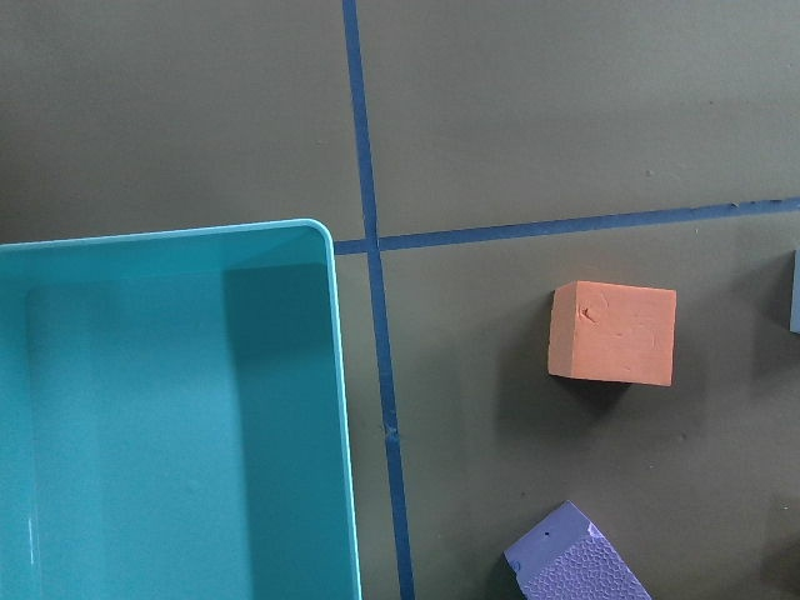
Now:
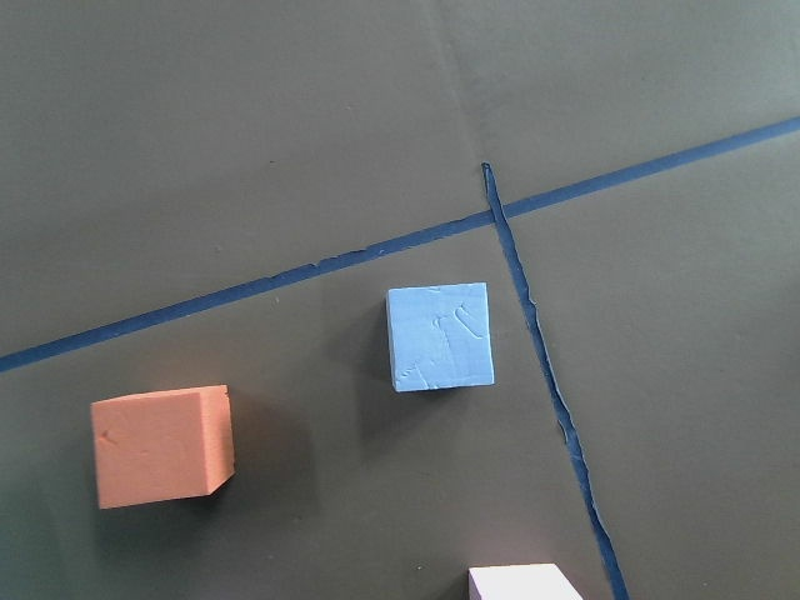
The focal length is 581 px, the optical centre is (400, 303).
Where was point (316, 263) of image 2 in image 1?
[737, 203]
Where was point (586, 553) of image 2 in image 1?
out of view
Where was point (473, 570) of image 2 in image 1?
out of view
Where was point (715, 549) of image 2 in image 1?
out of view
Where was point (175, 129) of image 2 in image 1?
[629, 58]
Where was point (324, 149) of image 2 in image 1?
[760, 103]
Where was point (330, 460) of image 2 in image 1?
[720, 389]
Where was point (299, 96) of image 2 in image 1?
[745, 51]
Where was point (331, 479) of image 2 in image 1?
[719, 406]
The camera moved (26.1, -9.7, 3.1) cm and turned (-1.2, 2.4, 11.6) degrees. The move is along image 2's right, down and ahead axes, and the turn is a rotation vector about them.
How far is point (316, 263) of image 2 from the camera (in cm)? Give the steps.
Same point in image 1: (737, 203)
Lens distortion: small
With the camera's turn undone = (737, 203) rotated by (1.2, -2.4, -11.6) degrees = (679, 131)
Shift in x = 679 - 316 = 363 px
Pixels from centre = 679 - 400 = 279 px
Depth = (focal length * move right - pixels from centre * move ahead) / shift = (581 * 26.1 - 279 * 3.1) / 363 = (15164.1 - 864.9) / 363 = 14299.2 / 363 = 39.4 cm
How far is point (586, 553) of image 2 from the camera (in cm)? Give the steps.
Same point in image 1: out of view, so can't triangulate
Depth by eye ~ 39.0 cm
